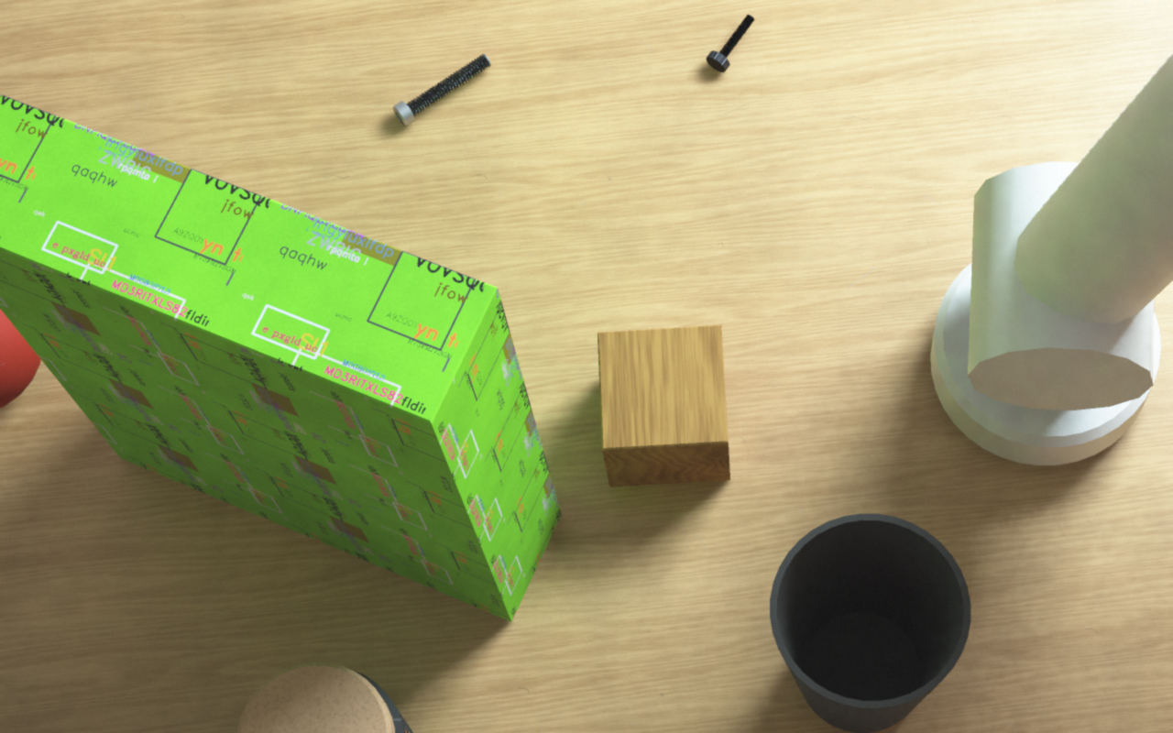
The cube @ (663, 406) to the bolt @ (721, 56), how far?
Approximately 20.8 cm.
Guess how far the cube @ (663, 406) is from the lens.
Approximately 111.8 cm.
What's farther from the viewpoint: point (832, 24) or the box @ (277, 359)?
Point (832, 24).
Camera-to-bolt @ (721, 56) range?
Approximately 122.9 cm.
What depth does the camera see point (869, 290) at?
Approximately 119.2 cm.
